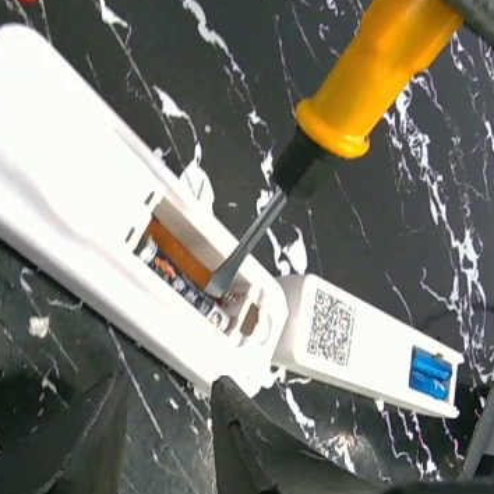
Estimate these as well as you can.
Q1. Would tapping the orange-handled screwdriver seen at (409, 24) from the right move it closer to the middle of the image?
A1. yes

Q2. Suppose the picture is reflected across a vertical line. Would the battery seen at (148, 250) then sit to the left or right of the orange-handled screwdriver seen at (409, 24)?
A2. right

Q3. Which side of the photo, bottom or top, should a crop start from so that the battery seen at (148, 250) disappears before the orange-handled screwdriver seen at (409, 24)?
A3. bottom

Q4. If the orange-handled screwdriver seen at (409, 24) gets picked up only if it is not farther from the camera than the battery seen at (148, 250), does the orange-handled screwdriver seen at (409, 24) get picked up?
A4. yes

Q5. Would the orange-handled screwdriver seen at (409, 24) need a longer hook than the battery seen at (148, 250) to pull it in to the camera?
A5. no

